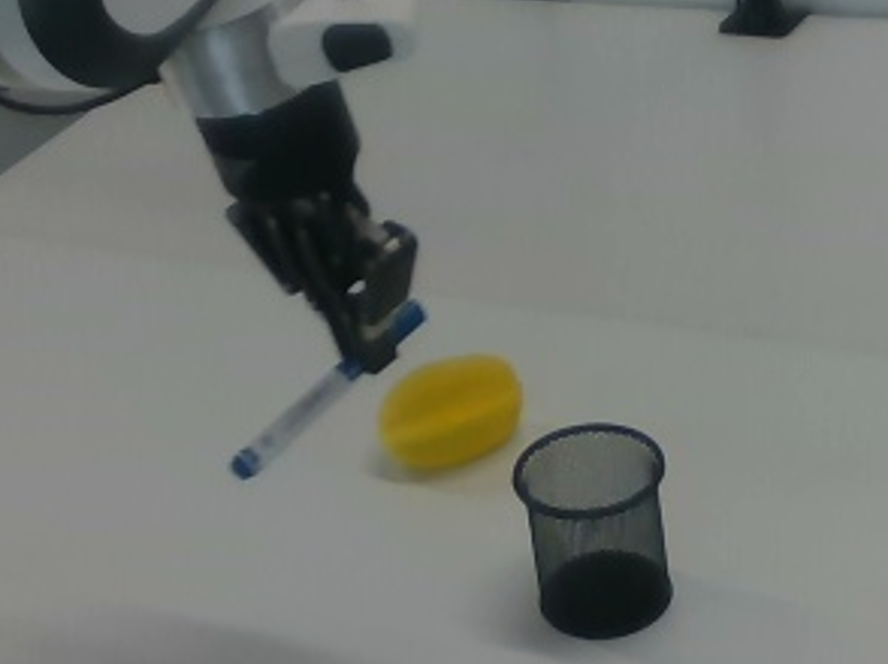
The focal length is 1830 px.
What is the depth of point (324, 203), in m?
0.916
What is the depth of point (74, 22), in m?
0.751
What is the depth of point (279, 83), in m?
0.866
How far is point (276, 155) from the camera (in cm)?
89.2
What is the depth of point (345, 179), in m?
0.915
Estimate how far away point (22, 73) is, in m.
0.779
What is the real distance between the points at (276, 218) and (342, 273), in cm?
4.4
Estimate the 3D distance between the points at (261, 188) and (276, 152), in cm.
2.3
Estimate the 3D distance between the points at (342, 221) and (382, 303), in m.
0.050
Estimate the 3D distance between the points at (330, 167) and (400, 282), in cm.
7.3
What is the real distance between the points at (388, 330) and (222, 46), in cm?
19.8
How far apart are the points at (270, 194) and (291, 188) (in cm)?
1.1
